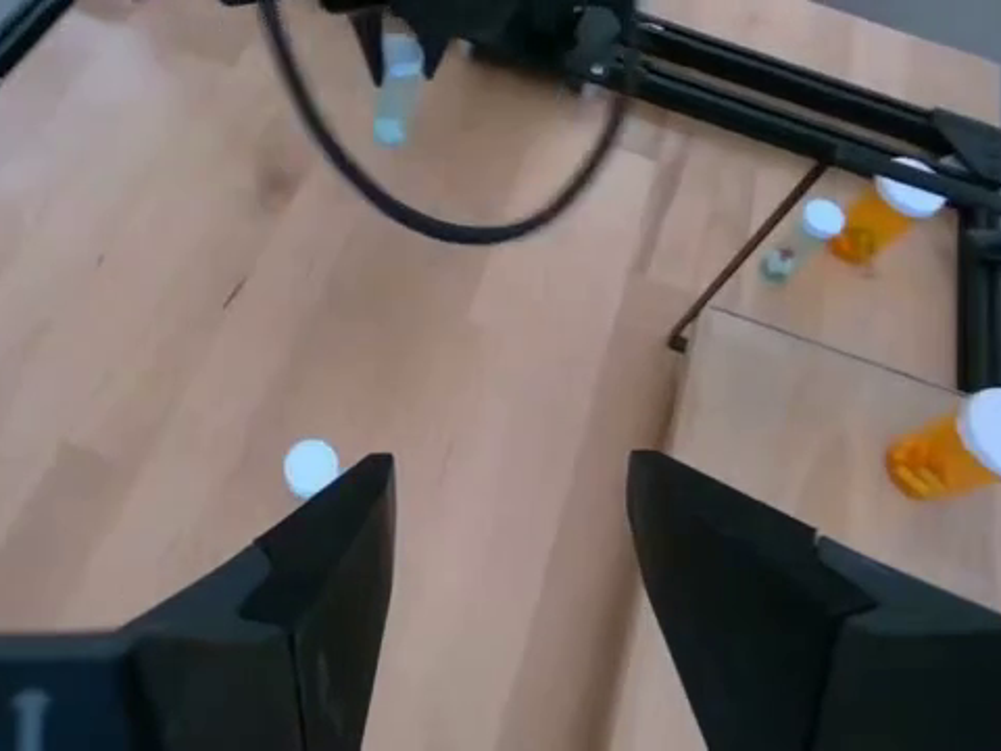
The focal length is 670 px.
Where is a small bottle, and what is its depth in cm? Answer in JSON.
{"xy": [820, 226], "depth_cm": 43.3}
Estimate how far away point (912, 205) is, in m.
0.441
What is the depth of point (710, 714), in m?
0.083
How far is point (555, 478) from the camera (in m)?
0.407
